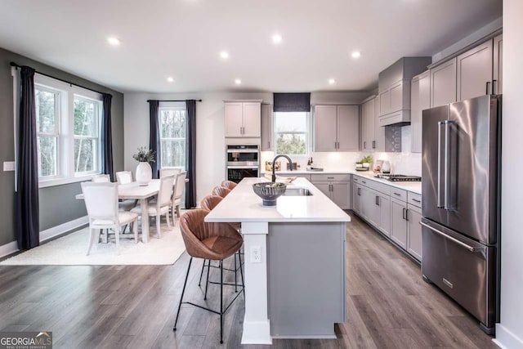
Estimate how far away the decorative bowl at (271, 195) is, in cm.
247.5
